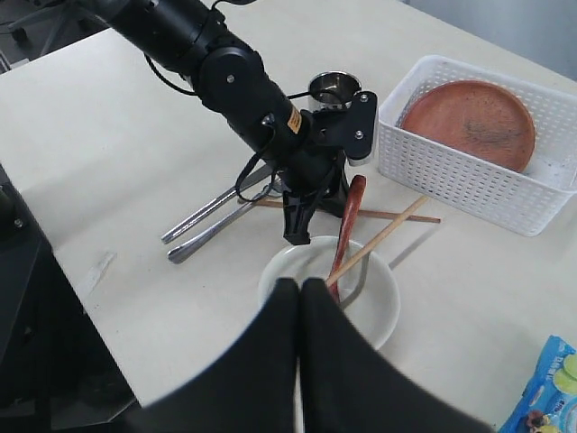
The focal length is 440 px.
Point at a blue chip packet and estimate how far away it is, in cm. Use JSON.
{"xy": [545, 409], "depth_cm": 35.7}
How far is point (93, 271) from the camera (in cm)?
49.9
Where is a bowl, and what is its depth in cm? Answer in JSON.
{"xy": [373, 311], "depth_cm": 44.3}
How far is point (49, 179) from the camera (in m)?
0.595
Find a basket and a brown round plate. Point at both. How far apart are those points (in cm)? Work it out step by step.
Basket: at (521, 202), depth ≈ 45.2 cm
Brown round plate: at (475, 117), depth ≈ 54.1 cm
Offset across the image ≈ 10.2 cm
Depth offset = 54.1 - 45.2 = 8.9 cm
Straight-line distance = √(offset across the image² + depth offset²) = √(10.2² + 8.9²) = 13.5 cm
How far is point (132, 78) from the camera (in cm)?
72.3
